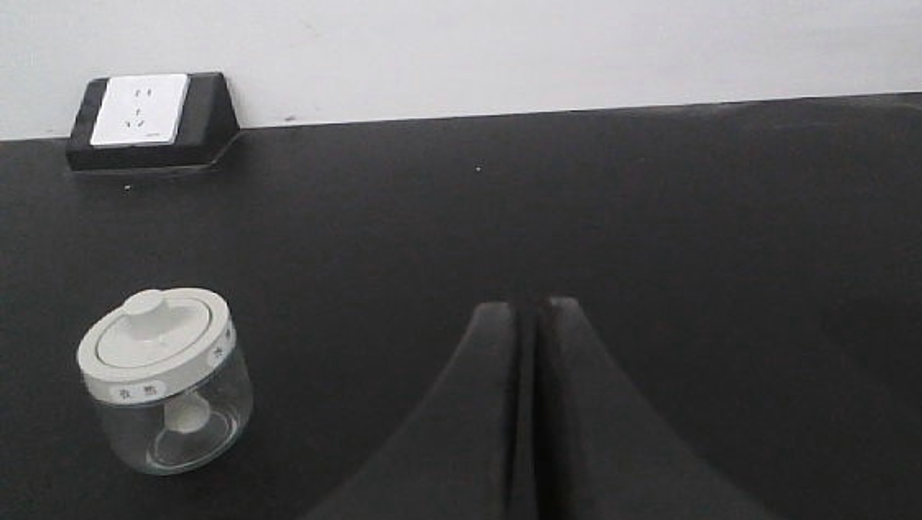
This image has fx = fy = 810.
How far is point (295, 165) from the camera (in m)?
0.823
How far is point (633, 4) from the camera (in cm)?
84.6
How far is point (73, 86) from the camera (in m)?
0.904
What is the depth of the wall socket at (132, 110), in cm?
87.9
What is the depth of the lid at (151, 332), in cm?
47.1
